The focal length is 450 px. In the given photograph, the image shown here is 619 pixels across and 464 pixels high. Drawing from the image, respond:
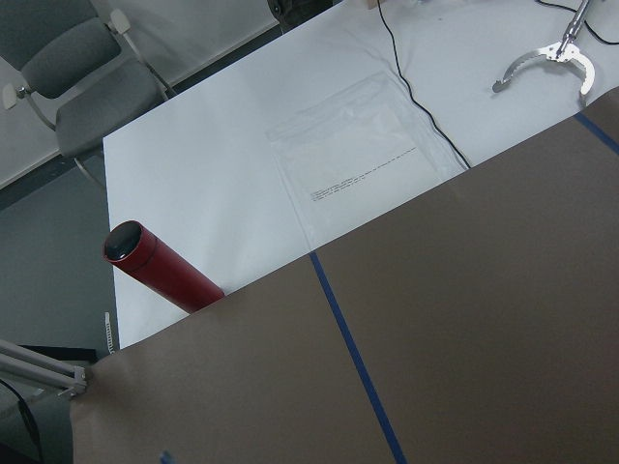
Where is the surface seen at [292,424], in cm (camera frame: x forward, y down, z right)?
(52.3, 22.1, -2.0)

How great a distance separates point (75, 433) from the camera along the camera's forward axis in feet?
2.017

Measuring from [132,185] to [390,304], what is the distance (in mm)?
708

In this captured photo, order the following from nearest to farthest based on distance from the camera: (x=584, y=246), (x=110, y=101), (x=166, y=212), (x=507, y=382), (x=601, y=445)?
(x=601, y=445), (x=507, y=382), (x=584, y=246), (x=166, y=212), (x=110, y=101)

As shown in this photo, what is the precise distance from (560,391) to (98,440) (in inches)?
22.33

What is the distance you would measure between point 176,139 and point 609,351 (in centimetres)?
92.1

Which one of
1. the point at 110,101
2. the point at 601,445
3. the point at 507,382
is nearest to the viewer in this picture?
the point at 601,445

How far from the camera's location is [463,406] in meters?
0.471

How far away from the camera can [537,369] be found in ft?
1.524

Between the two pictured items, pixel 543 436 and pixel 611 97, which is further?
pixel 611 97

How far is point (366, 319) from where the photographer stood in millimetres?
557

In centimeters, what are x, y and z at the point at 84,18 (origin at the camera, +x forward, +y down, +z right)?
(191.6, -92.4, -96.3)

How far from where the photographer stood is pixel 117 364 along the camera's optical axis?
65.2 centimetres

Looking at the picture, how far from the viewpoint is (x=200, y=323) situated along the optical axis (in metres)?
0.640

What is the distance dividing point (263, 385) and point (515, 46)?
753 millimetres

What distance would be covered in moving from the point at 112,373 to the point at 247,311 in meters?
0.219

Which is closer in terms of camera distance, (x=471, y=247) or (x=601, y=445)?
(x=601, y=445)

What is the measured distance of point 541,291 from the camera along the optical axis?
0.502m

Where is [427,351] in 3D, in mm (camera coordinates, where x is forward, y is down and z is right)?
(512, 133, 134)

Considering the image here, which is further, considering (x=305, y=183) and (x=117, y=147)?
(x=117, y=147)

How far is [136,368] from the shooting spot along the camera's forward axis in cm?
63.7

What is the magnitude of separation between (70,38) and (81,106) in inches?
11.04

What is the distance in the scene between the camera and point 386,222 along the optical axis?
2.026 feet
